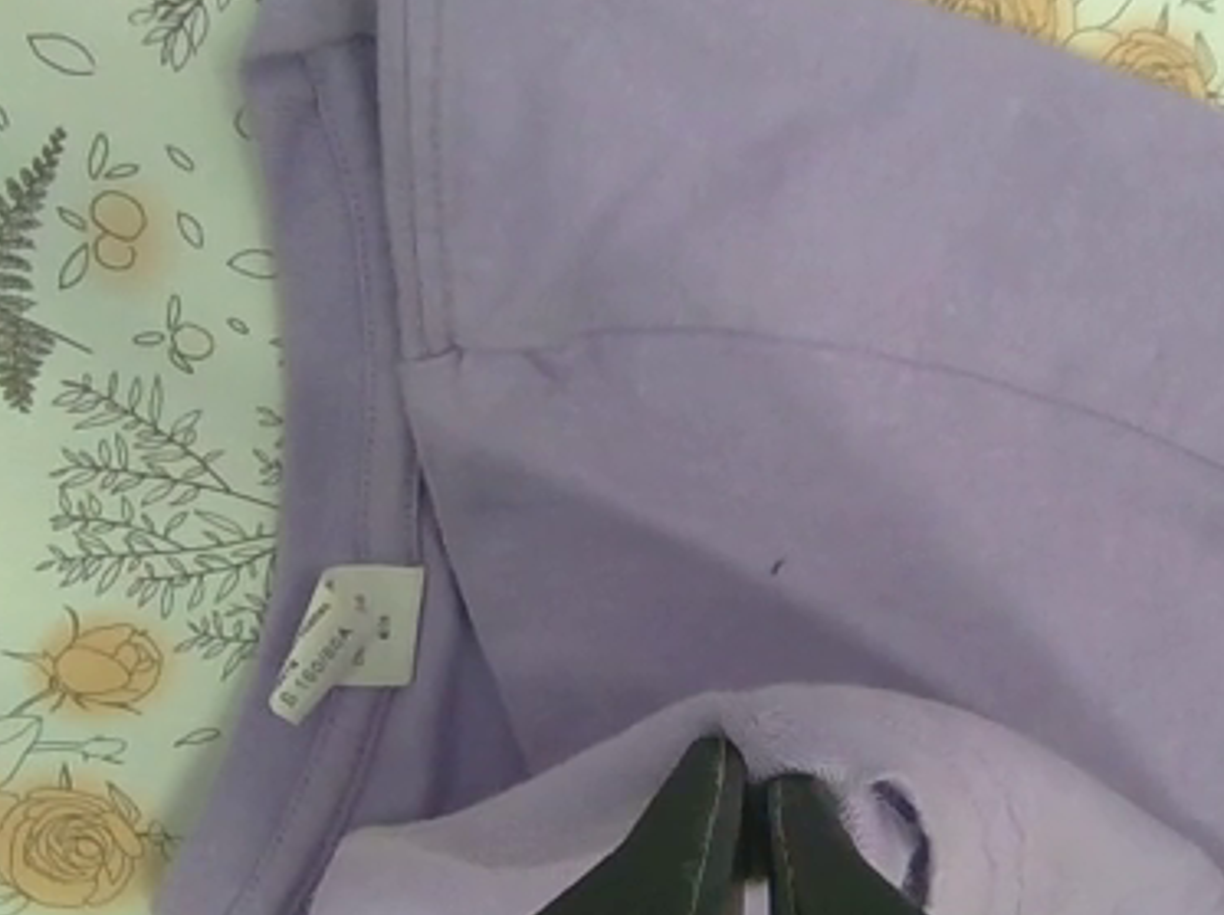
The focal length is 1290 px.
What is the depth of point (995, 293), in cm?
26.5
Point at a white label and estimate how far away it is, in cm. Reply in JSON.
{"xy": [359, 641], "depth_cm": 25.3}
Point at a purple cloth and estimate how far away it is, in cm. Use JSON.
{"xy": [772, 329], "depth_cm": 25.6}
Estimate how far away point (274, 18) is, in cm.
21.6
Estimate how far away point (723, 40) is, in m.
0.234
